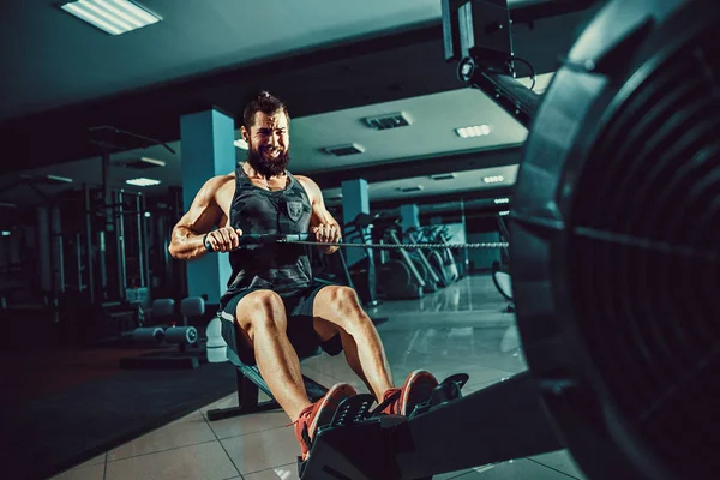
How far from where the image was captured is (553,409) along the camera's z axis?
0.58 metres

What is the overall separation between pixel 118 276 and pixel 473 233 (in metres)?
15.2

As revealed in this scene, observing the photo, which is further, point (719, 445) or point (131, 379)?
point (131, 379)

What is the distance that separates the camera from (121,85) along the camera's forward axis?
16.0 feet

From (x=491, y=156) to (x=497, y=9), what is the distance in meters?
8.19

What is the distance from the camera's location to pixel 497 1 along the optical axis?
3.69ft

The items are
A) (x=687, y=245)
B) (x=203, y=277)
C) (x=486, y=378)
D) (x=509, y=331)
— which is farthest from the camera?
(x=203, y=277)

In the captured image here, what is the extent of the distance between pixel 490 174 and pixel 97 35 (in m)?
9.49

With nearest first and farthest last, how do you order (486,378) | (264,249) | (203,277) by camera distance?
(264,249)
(486,378)
(203,277)

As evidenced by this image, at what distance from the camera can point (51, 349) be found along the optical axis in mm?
5125

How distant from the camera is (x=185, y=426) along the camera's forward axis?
7.33 ft

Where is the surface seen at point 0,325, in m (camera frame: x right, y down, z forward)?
(-5.65, 1.35, 7.58)

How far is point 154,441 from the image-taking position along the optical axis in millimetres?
2049

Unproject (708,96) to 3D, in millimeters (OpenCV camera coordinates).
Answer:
(343, -141, 473)

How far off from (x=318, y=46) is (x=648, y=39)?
13.7 ft

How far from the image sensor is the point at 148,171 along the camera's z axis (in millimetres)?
9094

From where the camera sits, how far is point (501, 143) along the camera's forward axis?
8625 mm

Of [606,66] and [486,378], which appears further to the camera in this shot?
[486,378]

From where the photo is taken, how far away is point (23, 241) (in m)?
11.1

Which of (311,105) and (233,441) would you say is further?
(311,105)

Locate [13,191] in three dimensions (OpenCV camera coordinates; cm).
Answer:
(-731, -103, 1017)

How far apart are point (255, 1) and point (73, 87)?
8.04ft

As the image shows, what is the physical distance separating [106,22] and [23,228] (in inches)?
396
